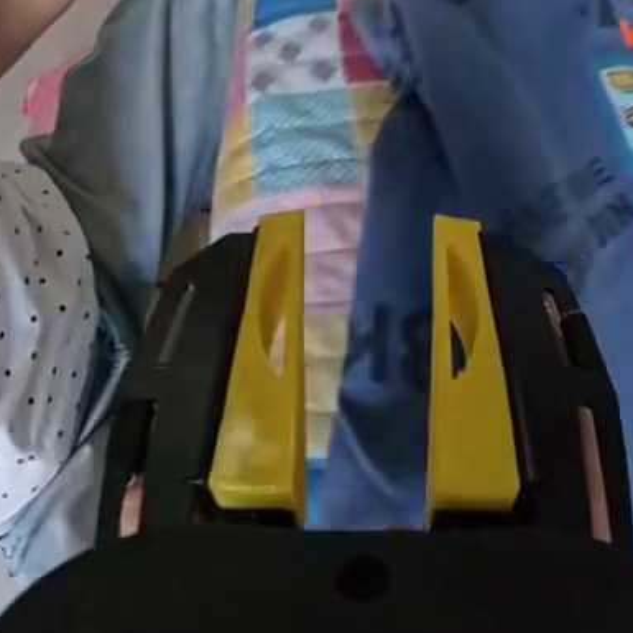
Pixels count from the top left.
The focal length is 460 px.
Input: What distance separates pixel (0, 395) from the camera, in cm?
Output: approx. 28.4 cm
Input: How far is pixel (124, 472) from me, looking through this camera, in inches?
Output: approx. 2.7 in
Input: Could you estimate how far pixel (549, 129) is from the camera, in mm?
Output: approx. 228 mm
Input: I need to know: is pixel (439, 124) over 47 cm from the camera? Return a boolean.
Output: false
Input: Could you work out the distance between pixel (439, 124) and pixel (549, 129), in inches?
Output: approx. 2.7 in
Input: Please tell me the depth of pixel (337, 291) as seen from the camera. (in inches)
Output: approx. 9.3 in
